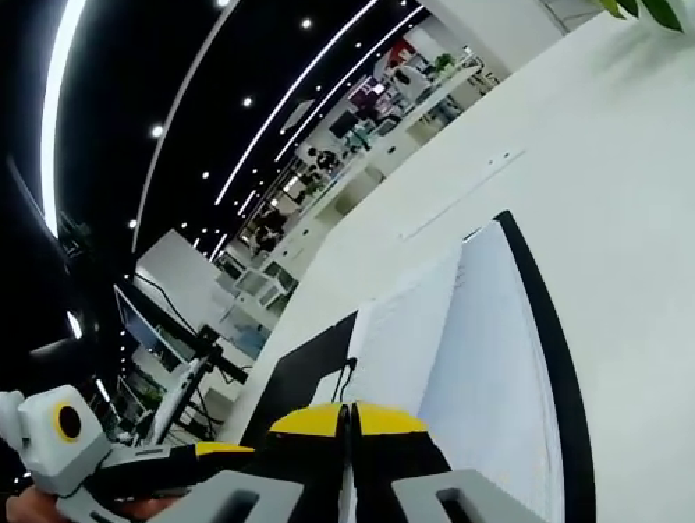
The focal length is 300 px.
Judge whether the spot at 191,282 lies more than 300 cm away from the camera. yes
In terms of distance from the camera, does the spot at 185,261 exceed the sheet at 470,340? yes
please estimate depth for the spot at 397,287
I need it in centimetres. Around 36.3 cm.
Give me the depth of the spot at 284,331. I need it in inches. It's about 26.6 in away.
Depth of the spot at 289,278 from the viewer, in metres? 3.347 m from the camera.
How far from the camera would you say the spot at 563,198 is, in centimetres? It's roughly 22.0 cm from the lens.
